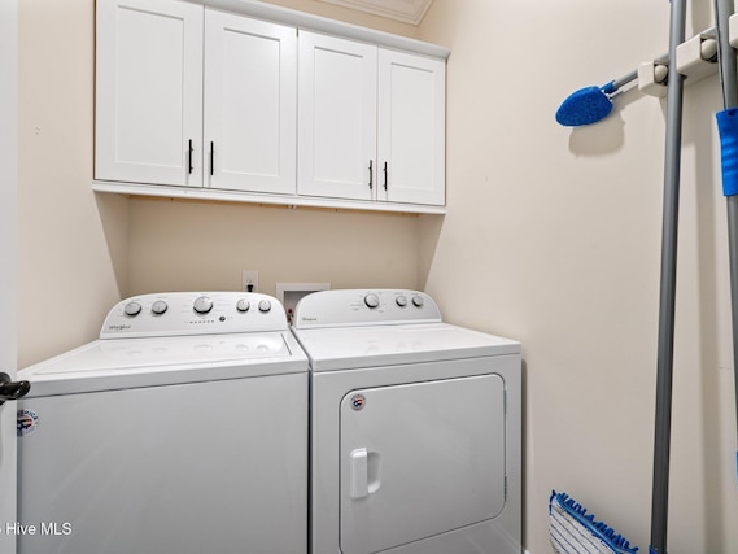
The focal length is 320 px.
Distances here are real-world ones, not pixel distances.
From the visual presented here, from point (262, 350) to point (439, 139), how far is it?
1369 millimetres

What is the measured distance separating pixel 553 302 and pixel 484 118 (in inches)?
33.6

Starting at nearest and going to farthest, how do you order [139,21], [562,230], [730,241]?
[730,241] → [562,230] → [139,21]

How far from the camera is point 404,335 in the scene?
135 centimetres

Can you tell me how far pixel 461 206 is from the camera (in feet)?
5.23

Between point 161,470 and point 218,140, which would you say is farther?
point 218,140

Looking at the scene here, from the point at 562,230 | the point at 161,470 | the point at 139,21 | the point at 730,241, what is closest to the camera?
the point at 730,241

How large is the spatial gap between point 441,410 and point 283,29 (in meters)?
1.71

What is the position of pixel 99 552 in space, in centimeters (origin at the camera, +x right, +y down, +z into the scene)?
(-65, 66, 78)

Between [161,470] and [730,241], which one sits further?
[161,470]

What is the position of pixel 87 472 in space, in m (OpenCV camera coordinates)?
(-0.67, 0.47, 0.77)

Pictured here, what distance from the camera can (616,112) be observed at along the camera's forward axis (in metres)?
0.91

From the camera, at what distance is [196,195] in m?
1.35

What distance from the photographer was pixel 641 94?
84 centimetres

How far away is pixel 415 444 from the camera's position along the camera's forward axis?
1013mm

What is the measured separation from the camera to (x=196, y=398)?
33.1 inches

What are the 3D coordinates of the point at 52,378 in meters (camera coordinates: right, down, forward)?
(-0.74, 0.24, 0.76)

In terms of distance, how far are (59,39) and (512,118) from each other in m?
1.55

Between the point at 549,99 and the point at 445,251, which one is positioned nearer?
the point at 549,99

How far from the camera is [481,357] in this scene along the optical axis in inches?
43.9

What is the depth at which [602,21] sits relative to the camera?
3.04ft

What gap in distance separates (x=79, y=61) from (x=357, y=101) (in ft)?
3.46

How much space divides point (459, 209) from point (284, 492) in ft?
4.45
